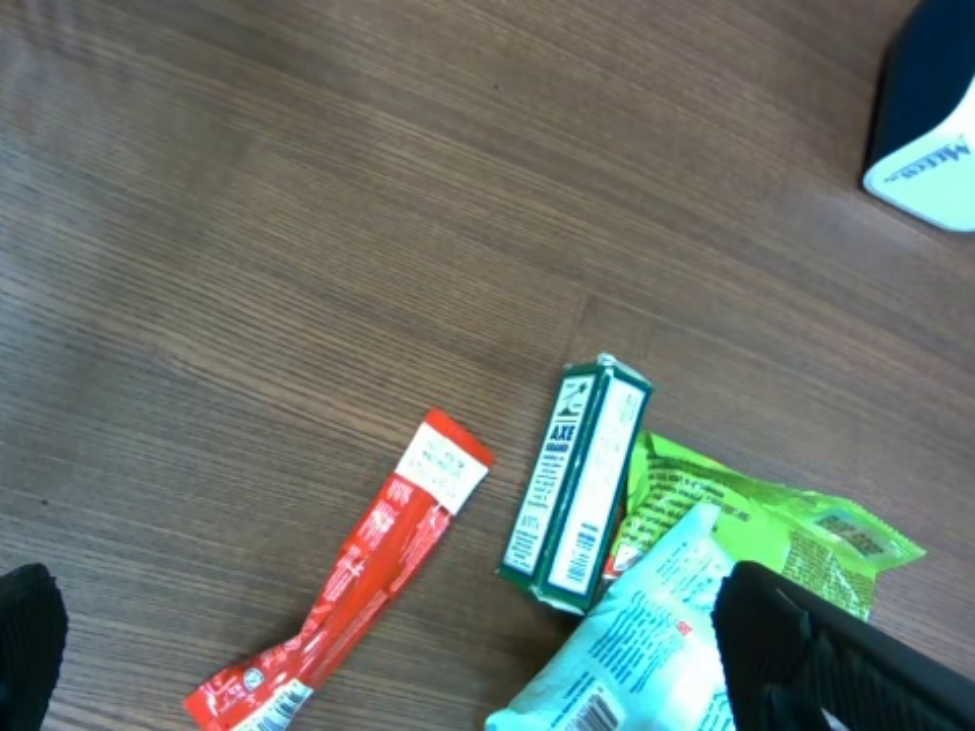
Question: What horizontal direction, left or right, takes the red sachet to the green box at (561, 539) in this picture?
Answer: right

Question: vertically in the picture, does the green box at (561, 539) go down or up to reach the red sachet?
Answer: down

